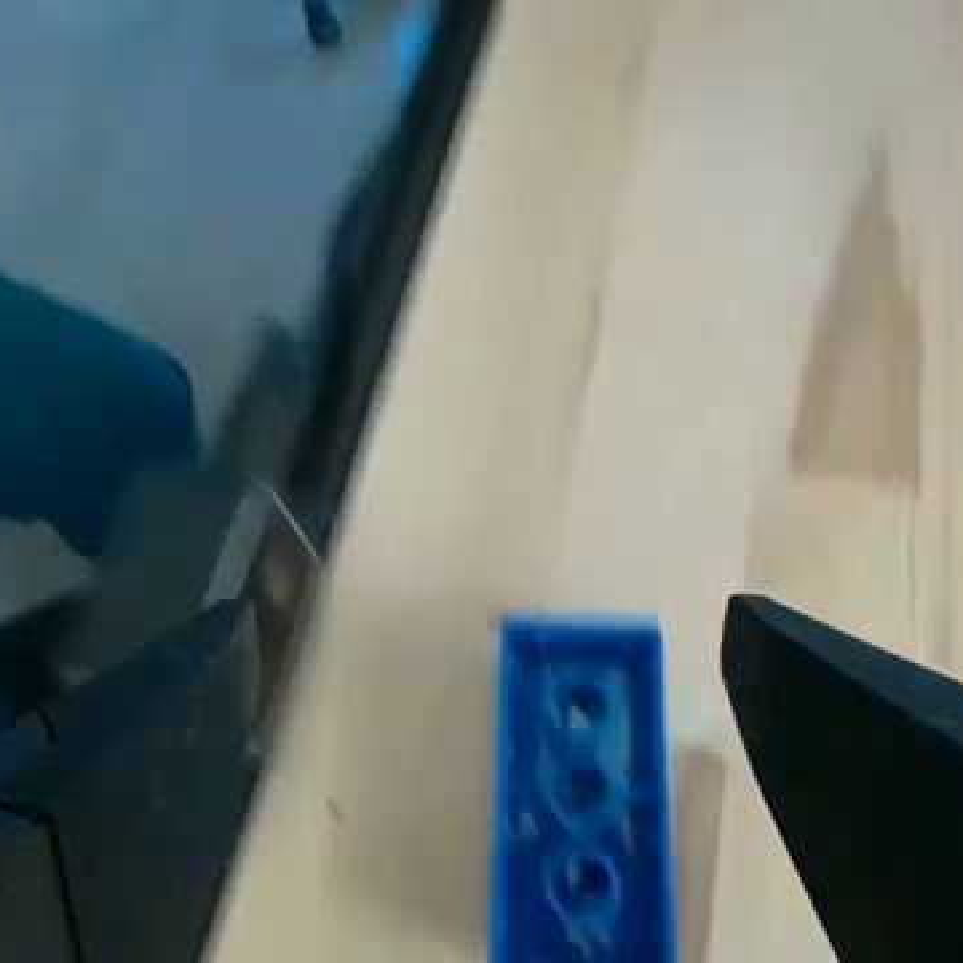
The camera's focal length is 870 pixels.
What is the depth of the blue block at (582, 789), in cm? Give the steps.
Actual size ≈ 3.1 cm
Endpoints: (496, 789), (667, 789)
Size in the image = 667 - 496 = 171 px
Distance = focal length · actual size / size in the image = 870 · 3.1 / 171 = 15.8 cm
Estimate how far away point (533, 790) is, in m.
0.16
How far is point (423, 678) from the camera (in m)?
0.19
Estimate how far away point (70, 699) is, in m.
0.08
